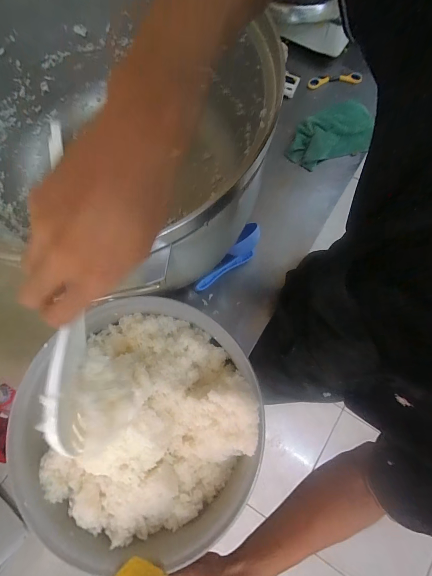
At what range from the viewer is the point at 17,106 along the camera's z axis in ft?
1.618

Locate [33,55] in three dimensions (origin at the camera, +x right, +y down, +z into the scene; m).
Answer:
(-0.310, -0.393, 0.475)

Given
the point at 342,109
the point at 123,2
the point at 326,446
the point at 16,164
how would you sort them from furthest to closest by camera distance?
the point at 326,446 → the point at 342,109 → the point at 16,164 → the point at 123,2

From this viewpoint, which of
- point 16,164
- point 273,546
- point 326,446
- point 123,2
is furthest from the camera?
point 326,446

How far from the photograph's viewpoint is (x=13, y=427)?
0.416 m

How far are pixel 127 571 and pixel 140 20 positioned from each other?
80.0 cm

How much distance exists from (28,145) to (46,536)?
62.4 centimetres

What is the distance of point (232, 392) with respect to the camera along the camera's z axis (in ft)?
1.248

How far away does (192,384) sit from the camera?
0.433 metres

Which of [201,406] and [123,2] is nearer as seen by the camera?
[201,406]

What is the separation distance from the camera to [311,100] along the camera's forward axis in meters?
0.829

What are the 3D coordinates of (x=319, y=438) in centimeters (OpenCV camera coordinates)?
(51.8, 75.2, 140.2)

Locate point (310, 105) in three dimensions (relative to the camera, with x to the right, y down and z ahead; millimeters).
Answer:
(277, -536, 826)

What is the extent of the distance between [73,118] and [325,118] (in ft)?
2.164

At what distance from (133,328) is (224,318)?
0.274 metres

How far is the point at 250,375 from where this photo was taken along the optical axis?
0.407 metres

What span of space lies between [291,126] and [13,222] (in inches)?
28.93

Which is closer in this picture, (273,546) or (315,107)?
(273,546)

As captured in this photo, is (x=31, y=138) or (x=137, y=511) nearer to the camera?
(x=137, y=511)

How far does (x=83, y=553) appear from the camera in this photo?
356 mm

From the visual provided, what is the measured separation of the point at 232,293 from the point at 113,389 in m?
0.452

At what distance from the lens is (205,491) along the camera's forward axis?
1.366 ft

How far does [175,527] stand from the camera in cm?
39.9
